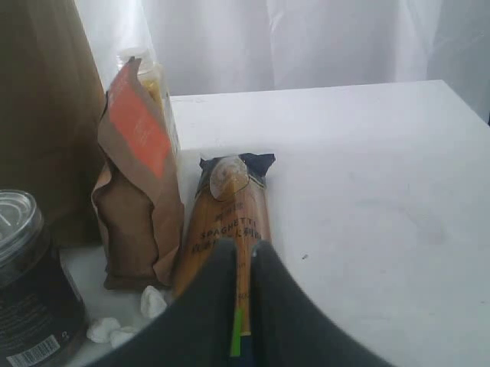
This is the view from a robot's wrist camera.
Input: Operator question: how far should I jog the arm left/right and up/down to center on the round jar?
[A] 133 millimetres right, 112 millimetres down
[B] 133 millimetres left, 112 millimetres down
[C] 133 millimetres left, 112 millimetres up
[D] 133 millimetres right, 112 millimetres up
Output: [B]
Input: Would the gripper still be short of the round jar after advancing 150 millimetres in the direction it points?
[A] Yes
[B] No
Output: [B]
